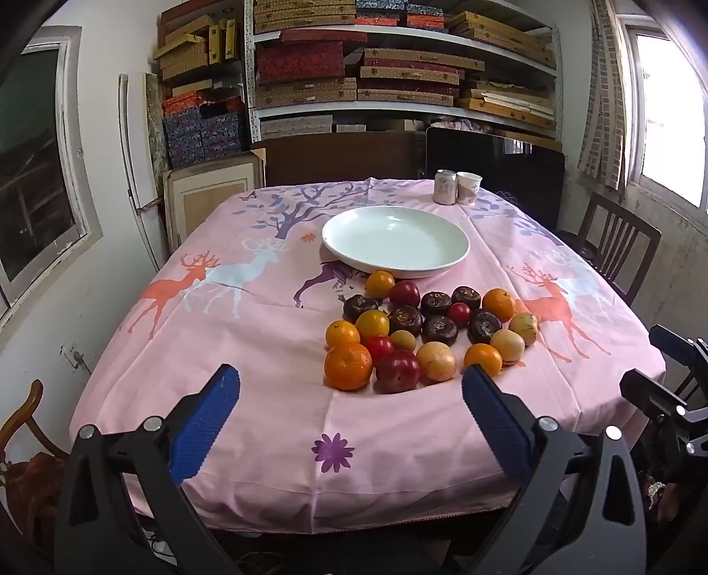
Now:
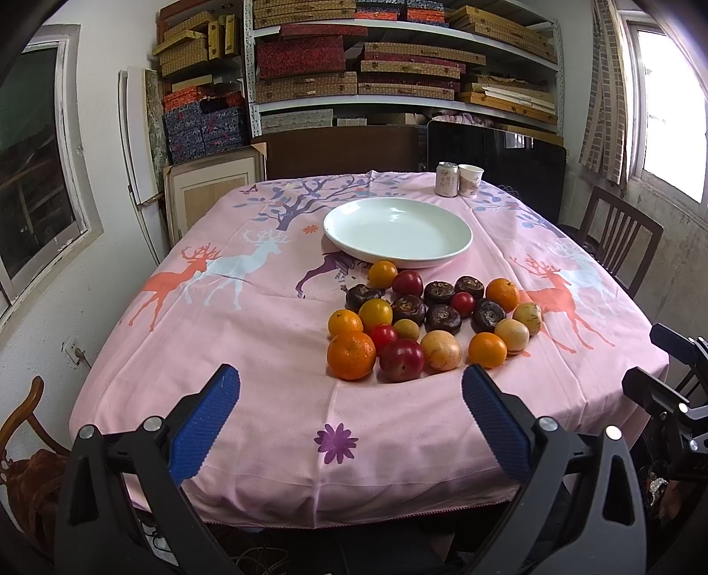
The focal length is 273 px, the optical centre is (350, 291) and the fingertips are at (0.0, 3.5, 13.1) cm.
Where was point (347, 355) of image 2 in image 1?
[343, 366]
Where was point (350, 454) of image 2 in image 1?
[346, 463]
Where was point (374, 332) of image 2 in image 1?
[370, 343]
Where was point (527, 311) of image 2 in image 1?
[523, 321]
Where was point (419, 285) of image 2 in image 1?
[416, 295]
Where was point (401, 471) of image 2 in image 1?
[396, 479]
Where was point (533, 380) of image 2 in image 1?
[528, 390]
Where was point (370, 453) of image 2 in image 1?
[366, 462]
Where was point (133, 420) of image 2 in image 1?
[133, 423]
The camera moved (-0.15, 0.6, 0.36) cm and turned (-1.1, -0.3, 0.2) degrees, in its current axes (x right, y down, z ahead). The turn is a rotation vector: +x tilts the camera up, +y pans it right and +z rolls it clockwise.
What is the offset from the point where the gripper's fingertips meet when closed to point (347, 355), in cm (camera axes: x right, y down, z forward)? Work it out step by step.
In image 1: (343, 366)
Lens distortion: small
With the camera's turn undone = (343, 366) rotated by (1.1, 0.3, -0.2) degrees = (345, 360)
Parallax in y = 360 − 355 = 5 px, too small to triangulate
Depth by eye ≈ 23.2 cm
Right of the camera ≈ -0.3 cm
Down from the camera ≈ 5.6 cm
Offset = (right, down, depth) − fingertips = (-0.3, 5.6, 23.2) − (0.0, 3.5, 13.1) = (-0.3, 2.1, 10.1) cm
Between the fingers? no
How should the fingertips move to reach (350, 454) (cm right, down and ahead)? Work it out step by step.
In image 1: (346, 463)
Lens distortion: too large to triangulate
Depth by eye ≈ 17.4 cm
Right of the camera ≈ 0.0 cm
Down from the camera ≈ 12.0 cm
Offset = (right, down, depth) − fingertips = (0.0, 12.0, 17.4) − (0.0, 3.5, 13.1) = (0.0, 8.5, 4.3) cm
Between the fingers? no
